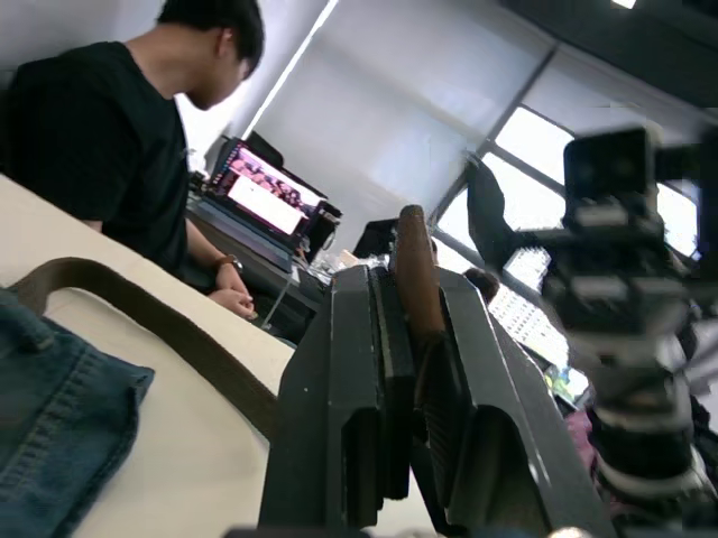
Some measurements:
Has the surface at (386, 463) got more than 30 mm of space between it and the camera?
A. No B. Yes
B
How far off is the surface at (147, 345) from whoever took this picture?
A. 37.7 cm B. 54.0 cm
A
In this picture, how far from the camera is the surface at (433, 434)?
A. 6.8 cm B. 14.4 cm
A
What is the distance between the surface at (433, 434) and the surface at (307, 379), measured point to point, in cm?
2.1 cm
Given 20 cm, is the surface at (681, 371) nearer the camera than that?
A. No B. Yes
A
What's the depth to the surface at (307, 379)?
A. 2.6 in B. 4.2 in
A
